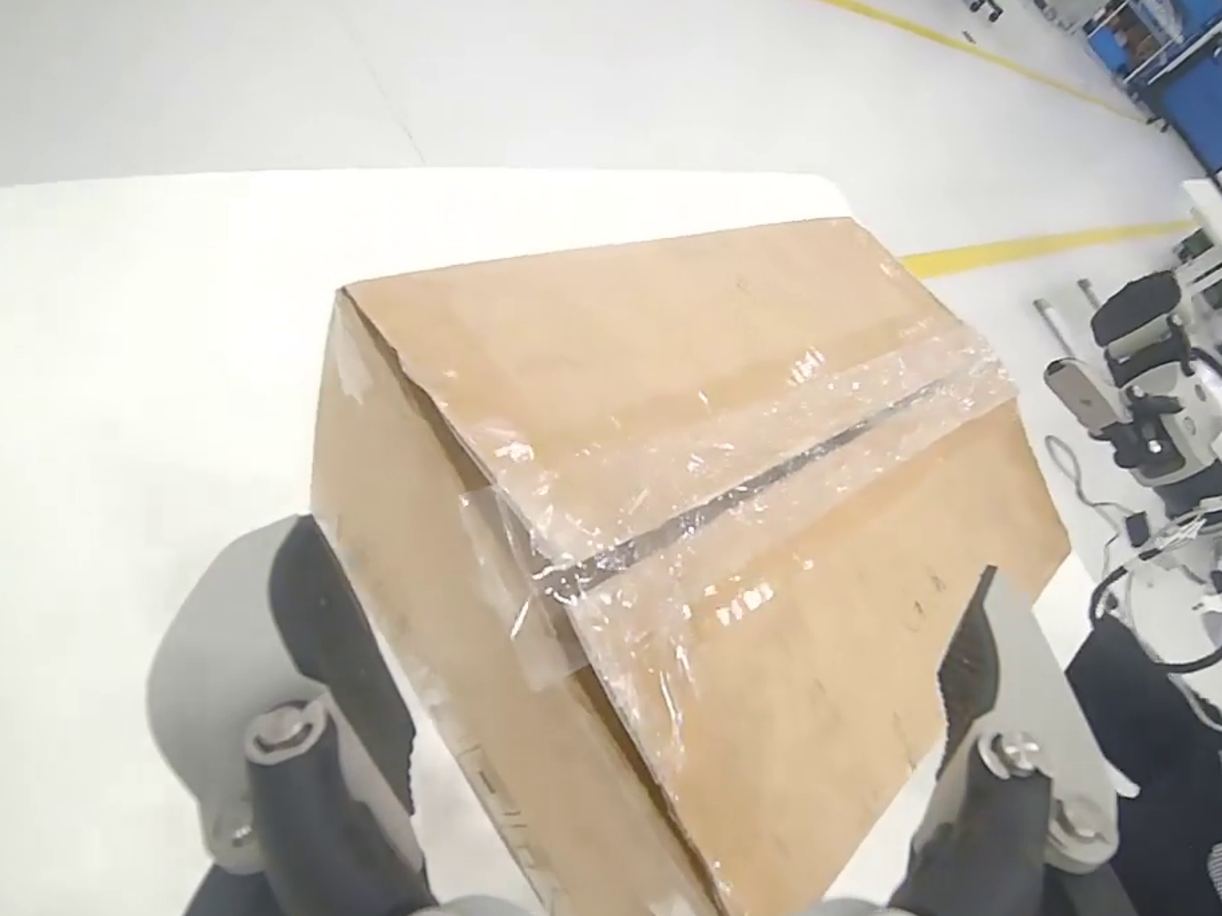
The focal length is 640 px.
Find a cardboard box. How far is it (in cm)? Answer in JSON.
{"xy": [675, 516], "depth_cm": 20.0}
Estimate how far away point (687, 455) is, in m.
0.214
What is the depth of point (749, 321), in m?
0.269
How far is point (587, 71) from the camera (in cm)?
165.0
